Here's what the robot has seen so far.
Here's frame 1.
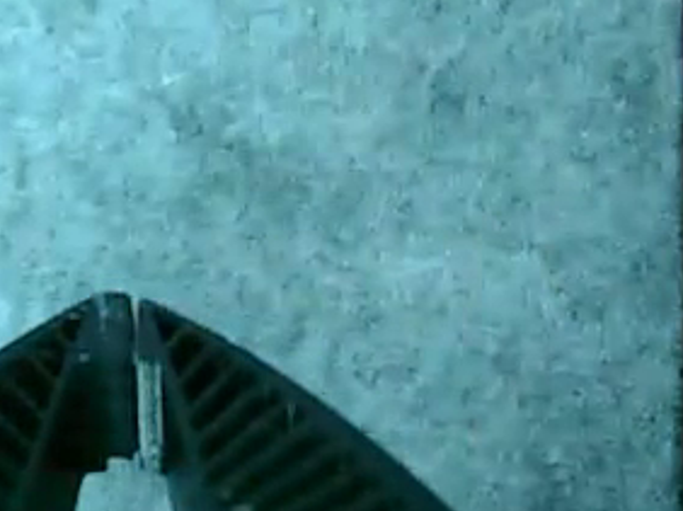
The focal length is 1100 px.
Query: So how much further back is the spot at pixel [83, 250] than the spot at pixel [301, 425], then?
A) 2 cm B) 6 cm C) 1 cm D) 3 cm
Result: D)
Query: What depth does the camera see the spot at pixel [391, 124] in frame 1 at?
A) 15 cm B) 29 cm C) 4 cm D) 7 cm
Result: A)
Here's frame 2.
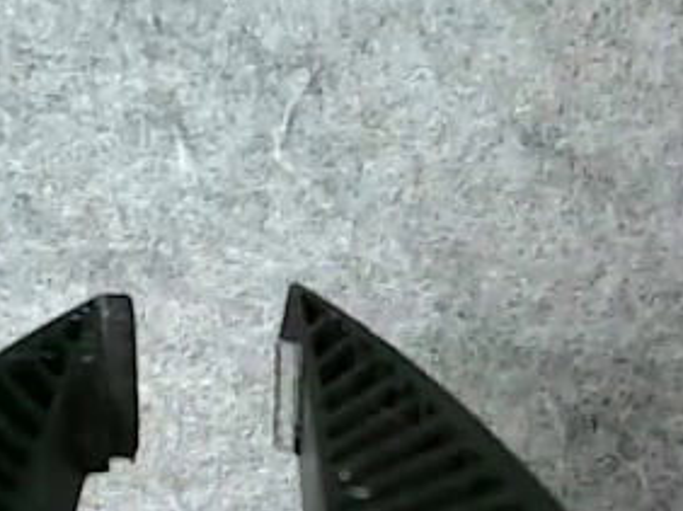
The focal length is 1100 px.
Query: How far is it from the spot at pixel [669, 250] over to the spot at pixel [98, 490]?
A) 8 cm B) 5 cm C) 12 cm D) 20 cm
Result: C)
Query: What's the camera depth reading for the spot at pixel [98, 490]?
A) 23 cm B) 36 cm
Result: A)
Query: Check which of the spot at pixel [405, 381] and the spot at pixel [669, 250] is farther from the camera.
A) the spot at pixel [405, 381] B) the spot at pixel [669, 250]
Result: B)
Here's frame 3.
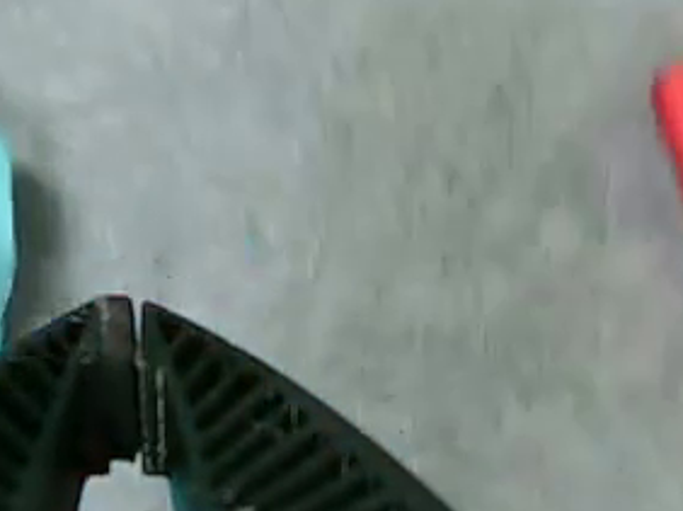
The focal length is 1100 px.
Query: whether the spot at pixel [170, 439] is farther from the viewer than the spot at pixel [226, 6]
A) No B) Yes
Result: A)
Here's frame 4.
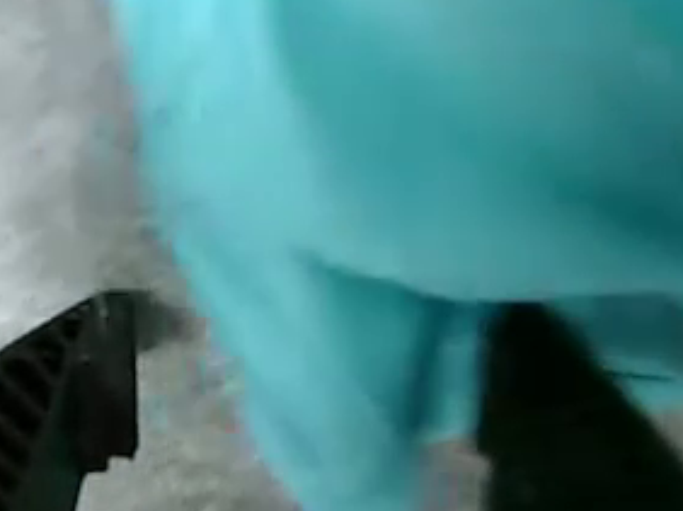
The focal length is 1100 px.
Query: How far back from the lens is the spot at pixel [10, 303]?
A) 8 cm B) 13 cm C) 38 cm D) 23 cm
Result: B)
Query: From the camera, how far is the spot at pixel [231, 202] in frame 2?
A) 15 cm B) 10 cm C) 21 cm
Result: C)
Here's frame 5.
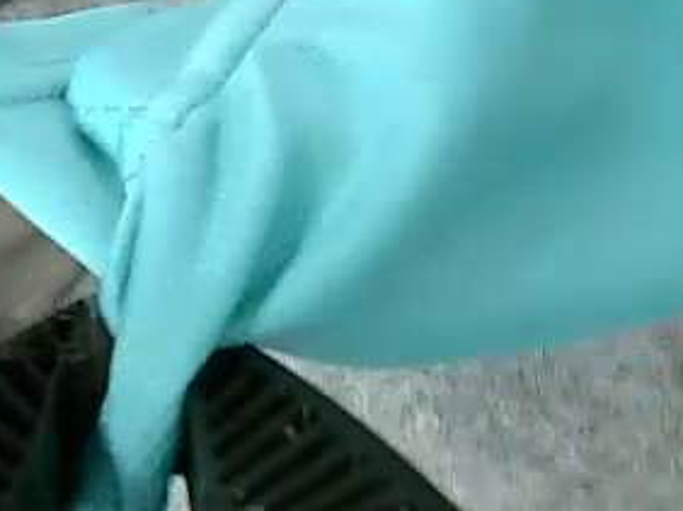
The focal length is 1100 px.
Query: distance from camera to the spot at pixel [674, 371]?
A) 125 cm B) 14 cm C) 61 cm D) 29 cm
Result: D)
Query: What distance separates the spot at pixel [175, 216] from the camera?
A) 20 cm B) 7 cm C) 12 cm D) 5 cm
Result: C)
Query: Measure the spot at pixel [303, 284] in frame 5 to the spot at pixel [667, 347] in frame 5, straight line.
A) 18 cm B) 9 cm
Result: A)
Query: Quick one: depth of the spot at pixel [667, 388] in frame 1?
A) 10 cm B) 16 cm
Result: B)
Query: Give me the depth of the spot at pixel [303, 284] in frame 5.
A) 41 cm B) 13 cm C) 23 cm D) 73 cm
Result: B)
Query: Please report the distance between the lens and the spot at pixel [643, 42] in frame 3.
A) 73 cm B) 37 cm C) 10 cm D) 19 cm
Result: B)
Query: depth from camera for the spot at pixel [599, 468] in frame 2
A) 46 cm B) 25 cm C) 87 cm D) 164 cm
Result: B)
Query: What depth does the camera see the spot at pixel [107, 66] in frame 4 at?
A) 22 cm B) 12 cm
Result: B)
